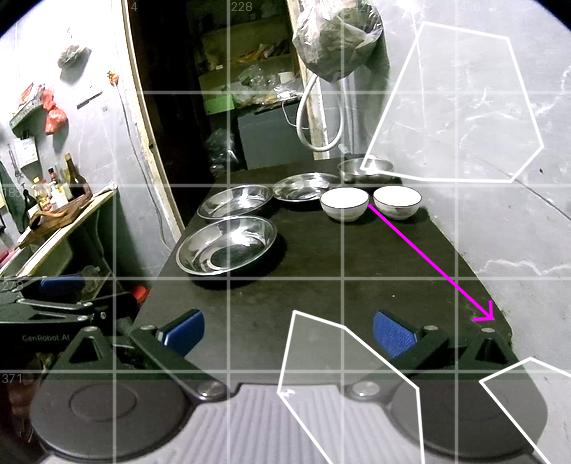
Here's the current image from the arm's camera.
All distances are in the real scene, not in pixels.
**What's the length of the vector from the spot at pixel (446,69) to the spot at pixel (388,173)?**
~0.259 metres

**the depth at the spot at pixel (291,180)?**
~0.607 metres

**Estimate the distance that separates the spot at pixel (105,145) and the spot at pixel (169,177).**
~0.362 metres

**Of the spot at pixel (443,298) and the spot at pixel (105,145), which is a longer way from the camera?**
the spot at pixel (105,145)

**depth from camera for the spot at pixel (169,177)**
~1.127 metres

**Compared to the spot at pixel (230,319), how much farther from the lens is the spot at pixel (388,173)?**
~0.192 metres

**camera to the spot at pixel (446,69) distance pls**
~0.260 metres

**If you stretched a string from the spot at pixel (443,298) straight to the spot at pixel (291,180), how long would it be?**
~0.433 metres

